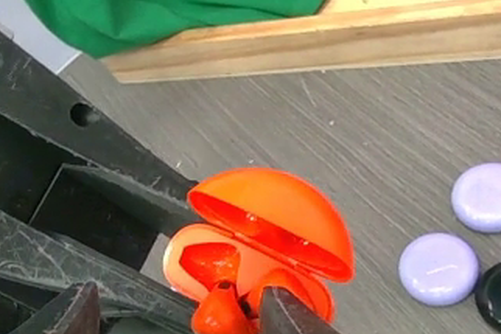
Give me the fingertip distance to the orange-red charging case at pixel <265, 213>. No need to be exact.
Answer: 0.03 m
